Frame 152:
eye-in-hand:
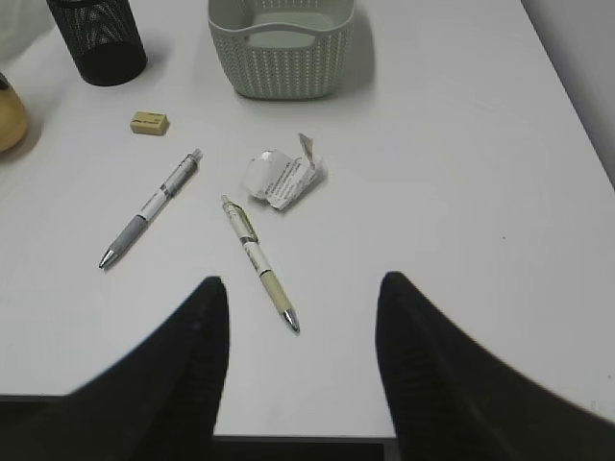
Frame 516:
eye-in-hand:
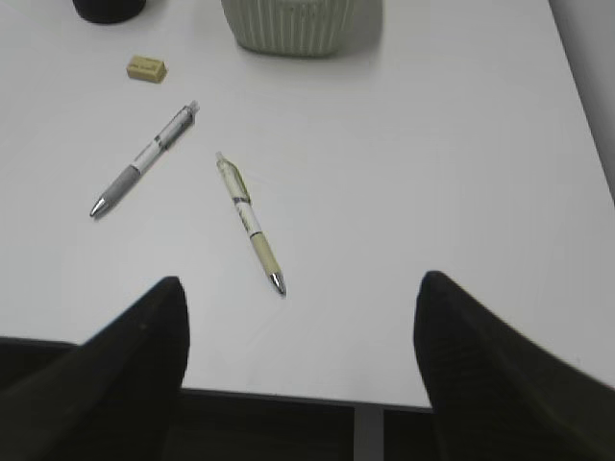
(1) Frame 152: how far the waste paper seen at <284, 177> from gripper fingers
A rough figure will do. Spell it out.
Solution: Three hundred eleven millimetres
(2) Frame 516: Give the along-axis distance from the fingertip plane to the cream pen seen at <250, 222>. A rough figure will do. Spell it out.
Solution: Two hundred forty-nine millimetres
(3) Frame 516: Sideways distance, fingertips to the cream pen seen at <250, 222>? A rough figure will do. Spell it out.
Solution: Left forty millimetres
